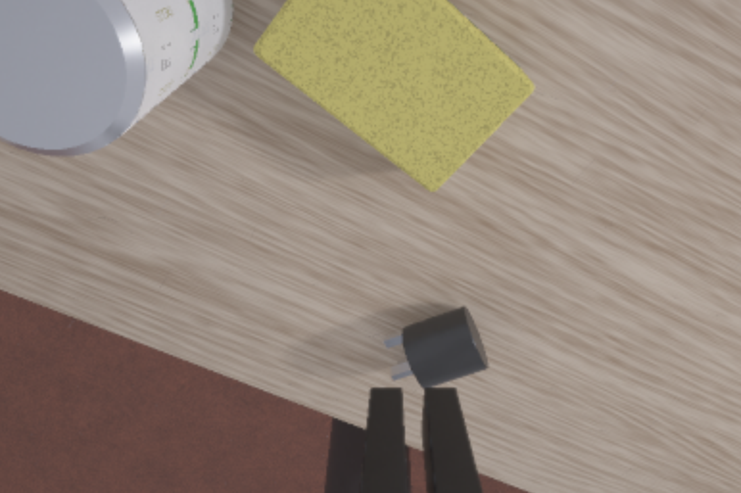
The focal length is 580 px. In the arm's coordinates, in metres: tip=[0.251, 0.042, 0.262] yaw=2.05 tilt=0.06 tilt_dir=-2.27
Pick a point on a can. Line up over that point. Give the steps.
Can: at (70, 27)
Going straight down, the gripper lands at: (399, 149)
Gap right in the picture ~ -0.098 m
Gap up in the picture ~ 0.070 m
Picture right, in the arm's axes = (cos(yaw), sin(yaw)) = (cos(2.05), sin(2.05)) = (-0.461, 0.887)
Picture up, in the arm's axes = (-sin(yaw), cos(yaw)) = (-0.887, -0.461)
Move = gap right * picture right + gap up * picture up = -0.098 * (-0.461, 0.887) + 0.070 * (-0.887, -0.461) = (-0.017, -0.119) m
New position = tip + move = (0.251, 0.042) + (-0.017, -0.119) = (0.234, -0.077) m
Length of the move = sqrt((-0.017)**2 + (-0.119)**2) = 0.120 m
Already lined up (within 0.02 m)? 0.120 >= 0.02, so no
